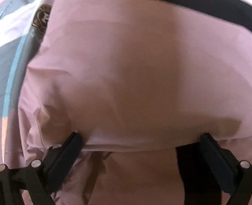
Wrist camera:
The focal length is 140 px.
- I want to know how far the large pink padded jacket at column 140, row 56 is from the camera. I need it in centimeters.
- 10.7 centimeters.
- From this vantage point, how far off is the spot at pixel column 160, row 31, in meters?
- 0.105 meters.
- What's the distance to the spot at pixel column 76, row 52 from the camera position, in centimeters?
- 11.3 centimeters.
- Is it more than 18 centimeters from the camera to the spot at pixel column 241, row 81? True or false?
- False.
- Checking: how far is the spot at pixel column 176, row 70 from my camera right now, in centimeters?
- 10.5 centimeters.
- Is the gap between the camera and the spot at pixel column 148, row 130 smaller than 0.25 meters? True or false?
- True.
